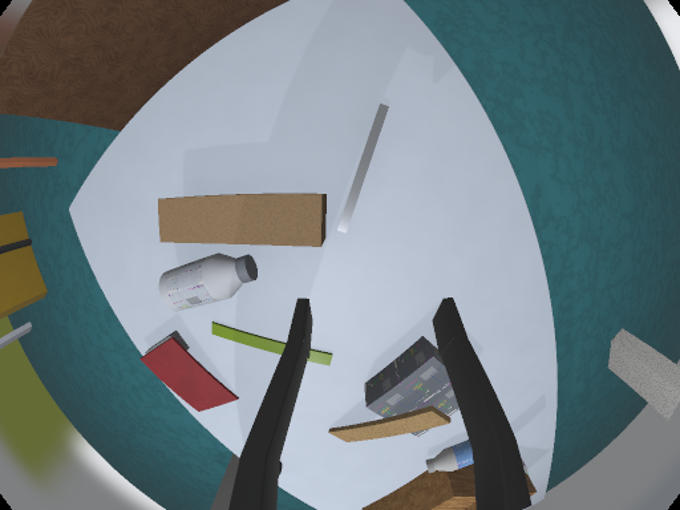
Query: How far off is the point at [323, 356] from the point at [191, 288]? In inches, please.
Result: 7.4
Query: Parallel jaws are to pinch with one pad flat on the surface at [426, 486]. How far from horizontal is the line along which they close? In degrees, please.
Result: 0
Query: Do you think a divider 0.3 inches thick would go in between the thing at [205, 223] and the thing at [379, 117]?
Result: Yes.
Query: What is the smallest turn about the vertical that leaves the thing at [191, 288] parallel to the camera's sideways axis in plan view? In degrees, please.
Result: 16
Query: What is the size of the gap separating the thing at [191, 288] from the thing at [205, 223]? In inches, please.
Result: 0.6
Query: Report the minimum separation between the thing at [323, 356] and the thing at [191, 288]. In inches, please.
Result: 1.5
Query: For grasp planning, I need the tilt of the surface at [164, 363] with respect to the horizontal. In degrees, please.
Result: 10
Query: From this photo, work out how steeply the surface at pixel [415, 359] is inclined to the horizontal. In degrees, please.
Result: 90
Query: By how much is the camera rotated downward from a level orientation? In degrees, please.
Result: 77
